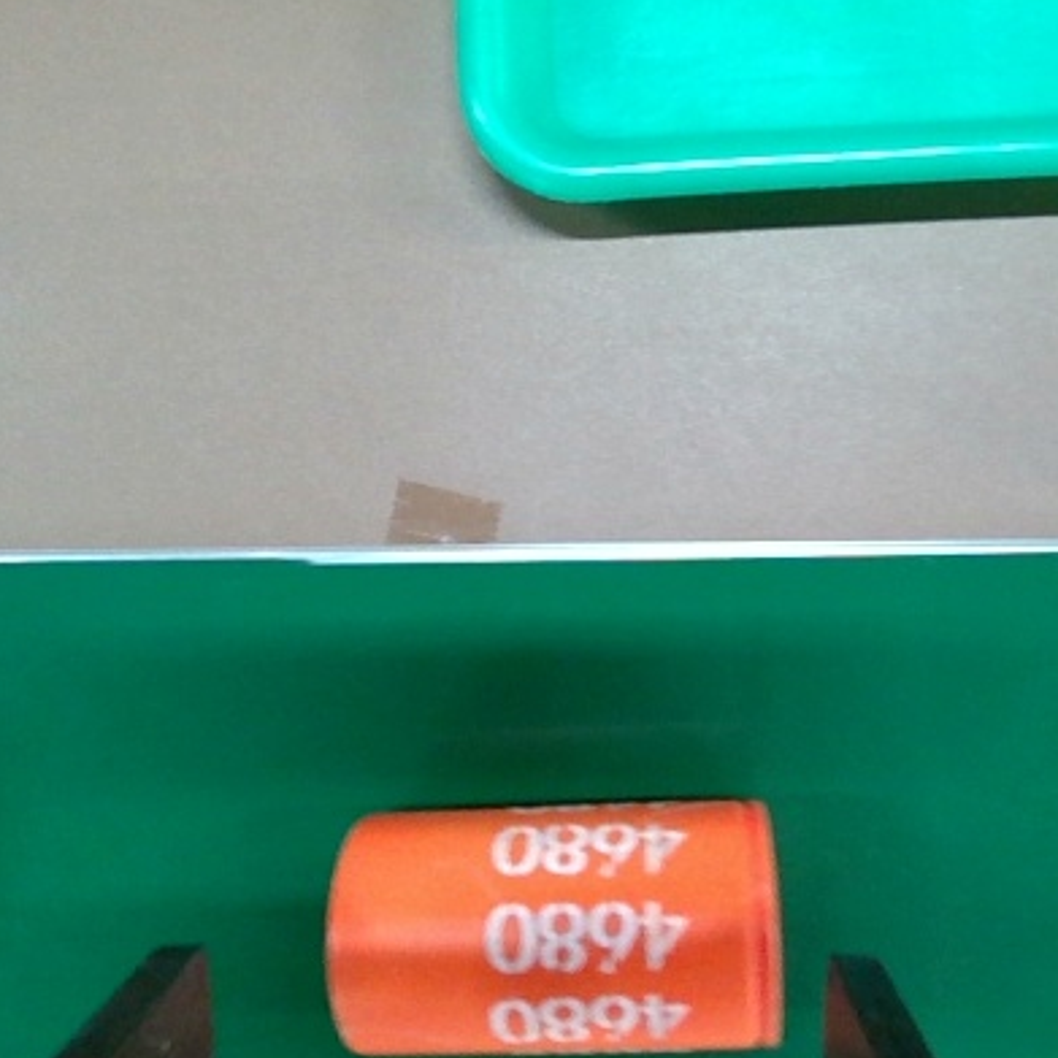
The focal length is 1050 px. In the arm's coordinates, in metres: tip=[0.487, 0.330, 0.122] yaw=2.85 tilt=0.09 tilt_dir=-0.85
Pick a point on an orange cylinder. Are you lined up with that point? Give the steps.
Orange cylinder: at (550, 929)
Where the gripper would land: (537, 949)
Offset right in the image ~ 0.002 m
Offset up in the image ~ 0.004 m
Image right, in the arm's axes = (cos(yaw), sin(yaw)) = (cos(2.85), sin(2.85)) = (-0.958, 0.287)
Image up, in the arm's axes = (-sin(yaw), cos(yaw)) = (-0.287, -0.958)
Move = offset right * image right + offset up * image up = 0.002 * (-0.958, 0.287) + 0.004 * (-0.287, -0.958) = (-0.003, -0.003) m
New position = tip + move = (0.487, 0.330) + (-0.003, -0.003) = (0.484, 0.327) m
Distance to move = sqrt((-0.003)**2 + (-0.003)**2) = 0.004 m
Lined up (within 0.02 m)? 0.004 < 0.02, so yes
